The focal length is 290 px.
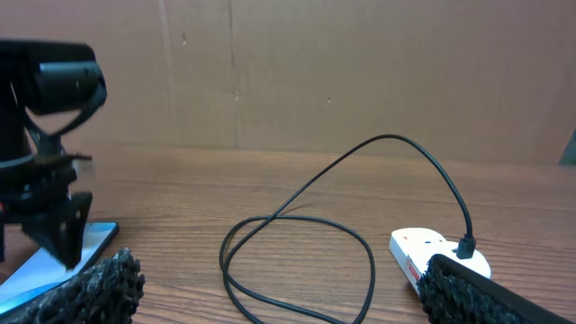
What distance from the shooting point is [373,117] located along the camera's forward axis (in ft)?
1.94

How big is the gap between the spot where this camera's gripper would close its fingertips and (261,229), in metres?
0.31

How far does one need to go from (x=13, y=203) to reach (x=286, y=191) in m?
0.34

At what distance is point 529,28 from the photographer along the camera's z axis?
495 mm

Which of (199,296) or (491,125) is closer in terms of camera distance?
(199,296)

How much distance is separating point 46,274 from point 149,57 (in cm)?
43.7

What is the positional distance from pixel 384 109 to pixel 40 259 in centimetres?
58.3

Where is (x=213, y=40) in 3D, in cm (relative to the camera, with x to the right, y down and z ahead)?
(-14.0, -23.4, 56.7)

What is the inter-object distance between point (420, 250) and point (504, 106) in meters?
0.43

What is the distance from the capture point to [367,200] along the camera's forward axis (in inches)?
18.23

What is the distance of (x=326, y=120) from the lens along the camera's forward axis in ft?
1.99

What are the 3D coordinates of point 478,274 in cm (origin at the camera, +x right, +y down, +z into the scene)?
(5.1, 3.0, 7.6)

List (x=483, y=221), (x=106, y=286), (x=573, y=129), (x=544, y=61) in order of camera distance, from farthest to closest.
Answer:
(x=573, y=129), (x=544, y=61), (x=483, y=221), (x=106, y=286)

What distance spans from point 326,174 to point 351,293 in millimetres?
265

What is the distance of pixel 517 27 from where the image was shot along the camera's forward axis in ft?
1.63

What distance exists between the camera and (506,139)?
0.58m

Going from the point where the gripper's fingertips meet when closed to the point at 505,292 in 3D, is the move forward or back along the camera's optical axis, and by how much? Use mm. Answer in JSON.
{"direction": "back", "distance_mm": 28}

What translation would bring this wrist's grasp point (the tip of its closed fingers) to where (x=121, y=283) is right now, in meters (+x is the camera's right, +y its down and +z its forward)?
(-0.047, 0.000, -0.011)

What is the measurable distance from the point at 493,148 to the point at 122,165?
744mm

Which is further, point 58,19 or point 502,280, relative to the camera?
point 58,19

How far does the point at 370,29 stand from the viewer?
52.7cm

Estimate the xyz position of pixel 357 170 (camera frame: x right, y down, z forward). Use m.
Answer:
(0.137, 0.018, 0.554)

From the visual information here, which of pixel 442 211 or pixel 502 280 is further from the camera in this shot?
pixel 442 211

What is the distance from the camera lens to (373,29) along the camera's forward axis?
0.53 meters

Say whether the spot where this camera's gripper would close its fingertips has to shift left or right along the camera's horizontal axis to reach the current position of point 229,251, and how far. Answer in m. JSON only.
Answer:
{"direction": "left", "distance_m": 0.068}

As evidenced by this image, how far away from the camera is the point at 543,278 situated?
32.0cm

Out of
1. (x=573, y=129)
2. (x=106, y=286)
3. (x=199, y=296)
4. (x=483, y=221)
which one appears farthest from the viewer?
(x=573, y=129)
